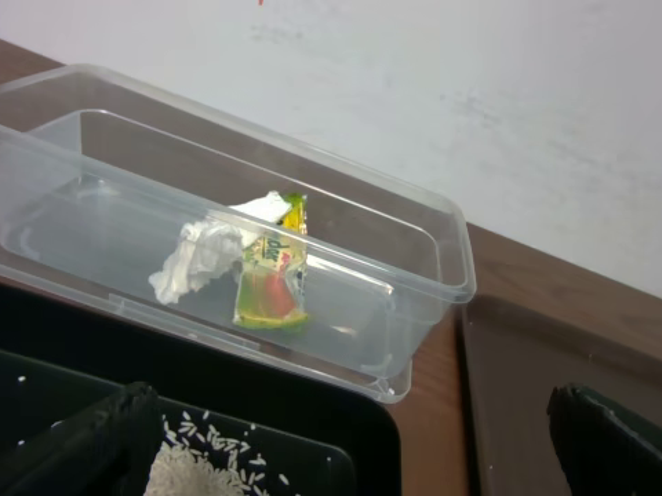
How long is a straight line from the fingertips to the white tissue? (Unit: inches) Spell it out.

Eight inches

